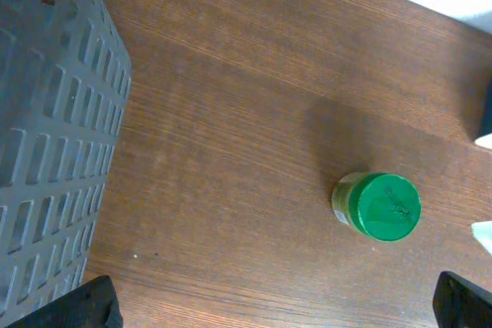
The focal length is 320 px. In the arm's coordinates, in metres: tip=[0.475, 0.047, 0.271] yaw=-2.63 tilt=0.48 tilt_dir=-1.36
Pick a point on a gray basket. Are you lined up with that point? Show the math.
Gray basket: pixel (47, 69)
Spot straight below the gripper: (240, 208)
Error right in the picture ≈ -0.105 m
Error up in the picture ≈ 0.088 m
Picture right, in the arm's axes = (cos(yaw), sin(yaw)) = (cos(-2.63), sin(-2.63)) = (-0.872, -0.490)
Picture up, in the arm's axes = (-sin(yaw), cos(yaw)) = (0.490, -0.872)
Move = error right · picture right + error up · picture up = -0.105 · (-0.872, -0.490) + 0.088 · (0.490, -0.872) = (0.135, -0.025) m
Goal = tip + move = (0.475, 0.047) + (0.135, -0.025) = (0.610, 0.022) m
Length of the move = √(0.135² + (-0.025)²) = 0.137 m
Lined up (within 0.02 m)? 0.137 ≥ 0.02, so no
